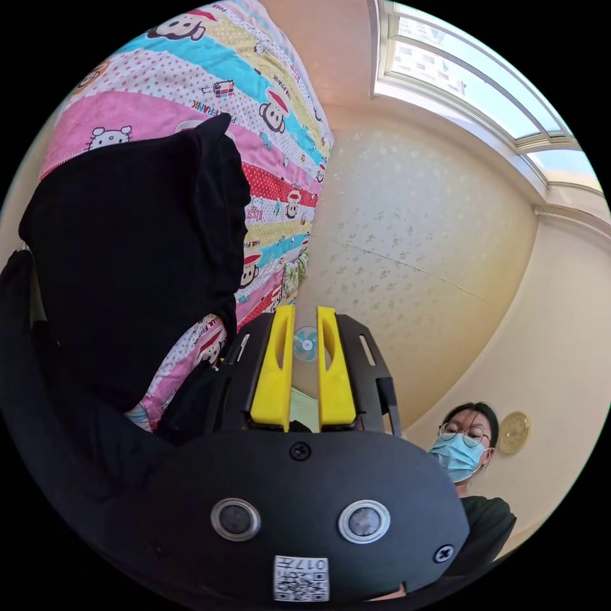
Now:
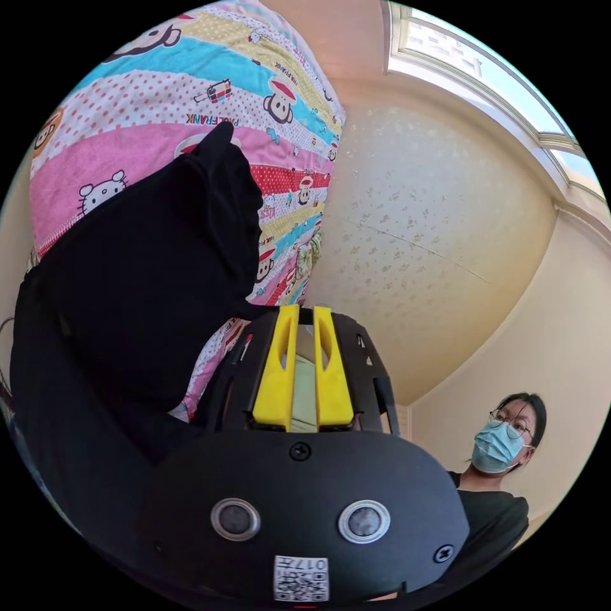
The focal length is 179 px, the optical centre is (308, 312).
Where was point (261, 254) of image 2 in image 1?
[246, 256]
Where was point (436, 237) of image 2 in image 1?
[421, 254]
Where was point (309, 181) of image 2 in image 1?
[297, 196]
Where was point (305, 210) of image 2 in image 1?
[292, 225]
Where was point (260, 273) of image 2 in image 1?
[244, 279]
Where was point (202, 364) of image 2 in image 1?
[169, 364]
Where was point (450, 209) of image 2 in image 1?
[433, 225]
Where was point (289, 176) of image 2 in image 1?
[278, 185]
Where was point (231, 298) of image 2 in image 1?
[210, 294]
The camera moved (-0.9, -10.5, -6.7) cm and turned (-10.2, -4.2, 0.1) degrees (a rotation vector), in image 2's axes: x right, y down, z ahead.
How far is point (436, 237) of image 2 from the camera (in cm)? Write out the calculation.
Match in image 1: (421, 254)
Lens distortion: too large to triangulate
Estimated depth ≈ 133.2 cm
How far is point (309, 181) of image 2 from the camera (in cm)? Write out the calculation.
Match in image 1: (297, 196)
Lens distortion: too large to triangulate
Estimated depth ≈ 94.5 cm
